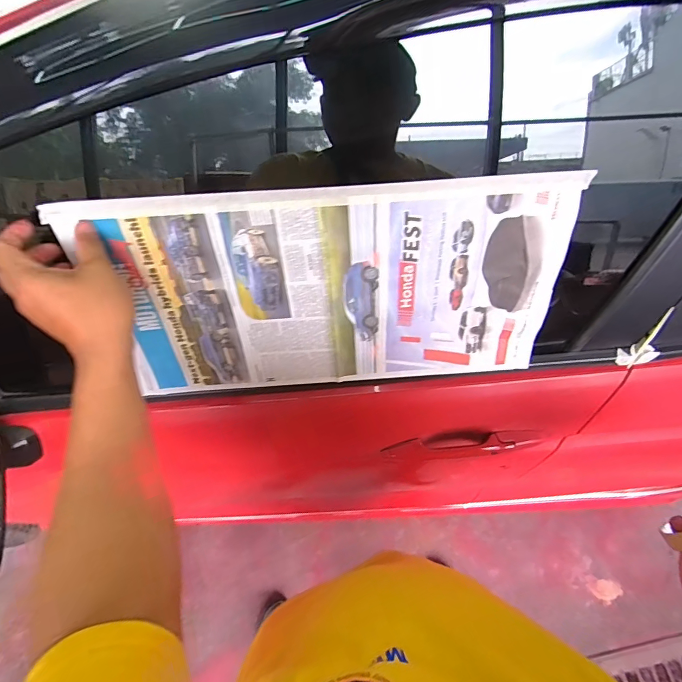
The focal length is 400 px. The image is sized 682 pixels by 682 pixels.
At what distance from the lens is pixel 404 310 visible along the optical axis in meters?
0.479

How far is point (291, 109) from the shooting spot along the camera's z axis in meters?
1.973

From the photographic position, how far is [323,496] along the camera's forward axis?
1.032 meters

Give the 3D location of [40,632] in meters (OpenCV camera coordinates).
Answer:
(-0.203, 0.197, 0.269)

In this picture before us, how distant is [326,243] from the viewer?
0.421 m

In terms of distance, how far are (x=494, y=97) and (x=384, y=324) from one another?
193.9 centimetres

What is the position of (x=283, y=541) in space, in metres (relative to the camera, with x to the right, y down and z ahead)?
(-0.186, 0.647, 1.289)

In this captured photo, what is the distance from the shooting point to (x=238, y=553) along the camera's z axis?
1.259 m

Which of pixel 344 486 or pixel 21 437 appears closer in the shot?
pixel 21 437

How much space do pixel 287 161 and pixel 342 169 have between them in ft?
0.372

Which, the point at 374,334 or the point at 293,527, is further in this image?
the point at 293,527

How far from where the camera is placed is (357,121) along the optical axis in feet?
2.496

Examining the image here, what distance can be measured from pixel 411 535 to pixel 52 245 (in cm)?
129.2

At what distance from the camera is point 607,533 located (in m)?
1.349

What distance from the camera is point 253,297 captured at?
1.500 ft

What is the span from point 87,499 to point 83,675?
4.59 inches

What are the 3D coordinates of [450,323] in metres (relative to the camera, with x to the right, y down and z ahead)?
(0.138, -0.021, 0.502)

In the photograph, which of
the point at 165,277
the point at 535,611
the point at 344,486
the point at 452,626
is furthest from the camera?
the point at 535,611

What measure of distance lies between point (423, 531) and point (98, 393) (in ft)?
4.073

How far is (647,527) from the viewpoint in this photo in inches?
54.36

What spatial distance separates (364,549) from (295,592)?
0.805ft

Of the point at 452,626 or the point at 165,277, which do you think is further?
the point at 165,277

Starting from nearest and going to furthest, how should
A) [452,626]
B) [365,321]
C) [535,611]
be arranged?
[452,626]
[365,321]
[535,611]
